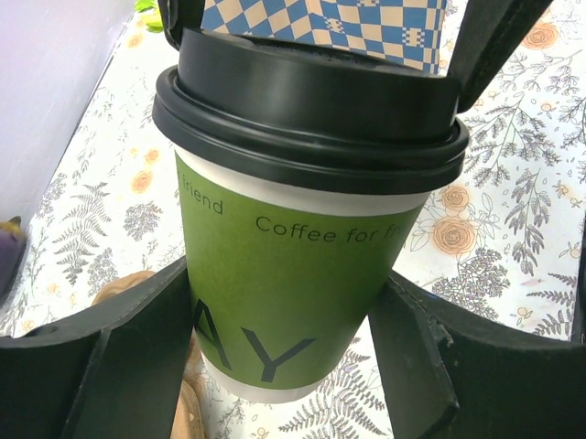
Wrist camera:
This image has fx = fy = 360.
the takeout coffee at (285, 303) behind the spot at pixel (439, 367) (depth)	2 centimeters
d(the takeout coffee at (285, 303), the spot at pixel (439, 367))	4 centimeters
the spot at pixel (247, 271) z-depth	9 centimeters
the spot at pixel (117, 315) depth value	9 centimeters
